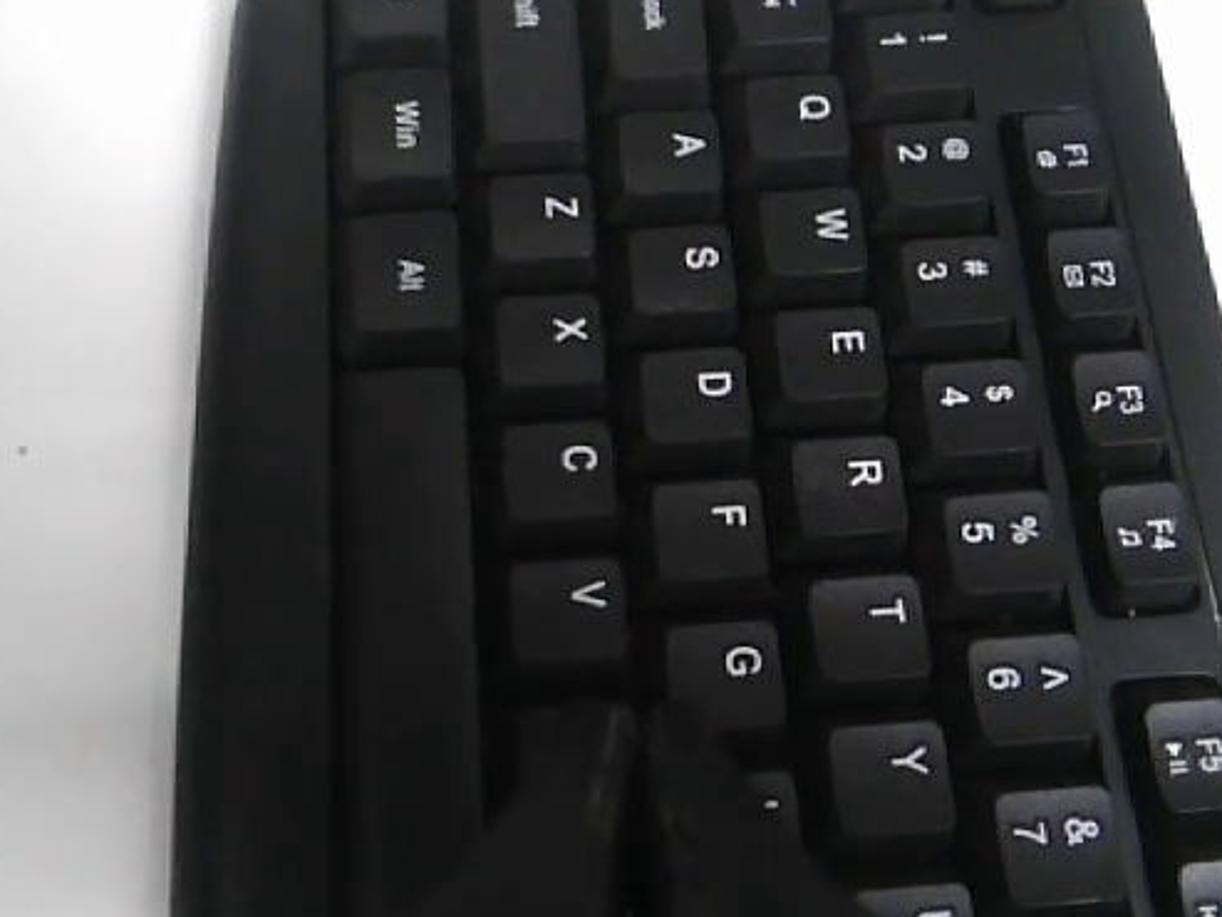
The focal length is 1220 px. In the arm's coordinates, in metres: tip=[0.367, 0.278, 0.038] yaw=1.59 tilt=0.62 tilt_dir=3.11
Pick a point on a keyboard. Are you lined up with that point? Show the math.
Keyboard: pixel (727, 343)
Going straight down, the gripper lands at: (616, 855)
Gap right in the image ≈ 0.014 m
Gap up in the image ≈ 0.070 m
Image right, in the arm's axes = (cos(yaw), sin(yaw)) = (cos(1.59), sin(1.59)) = (-0.019, 1.000)
Image up, in the arm's axes = (-sin(yaw), cos(yaw)) = (-1.000, -0.019)
Move = gap right * image right + gap up * image up = 0.014 * (-0.019, 1.000) + 0.070 * (-1.000, -0.019) = (-0.070, 0.013) m
Target = tip + move = (0.367, 0.278) + (-0.070, 0.013) = (0.297, 0.291) m
Length of the move = sqrt((-0.070)^2 + 0.013^2) = 0.071 m
Lined up (within 0.02 m)? 0.071 >= 0.02, so no
